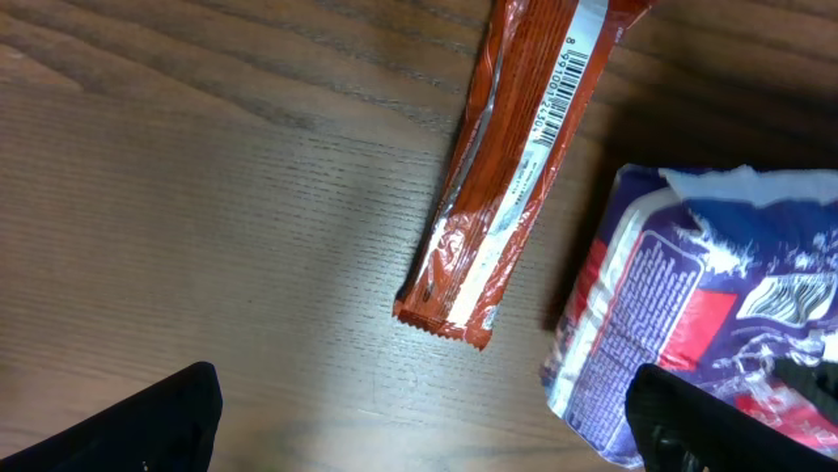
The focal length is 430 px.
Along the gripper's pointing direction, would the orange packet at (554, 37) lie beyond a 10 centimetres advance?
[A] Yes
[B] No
B
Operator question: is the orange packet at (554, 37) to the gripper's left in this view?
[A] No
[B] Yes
A
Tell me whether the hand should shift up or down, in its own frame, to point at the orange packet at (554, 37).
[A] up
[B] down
A
